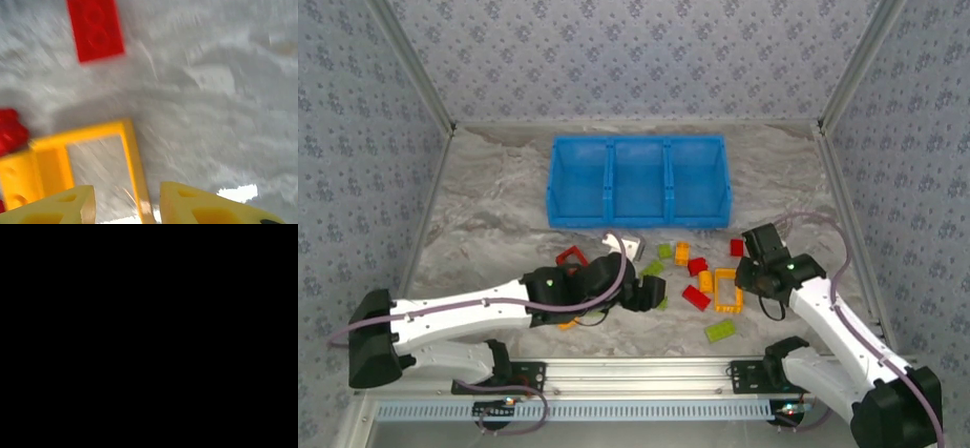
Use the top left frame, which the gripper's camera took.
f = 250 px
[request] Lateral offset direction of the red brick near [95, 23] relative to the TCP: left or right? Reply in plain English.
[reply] Should be left.
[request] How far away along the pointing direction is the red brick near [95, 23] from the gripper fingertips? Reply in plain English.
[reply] 10 cm in the pointing direction.
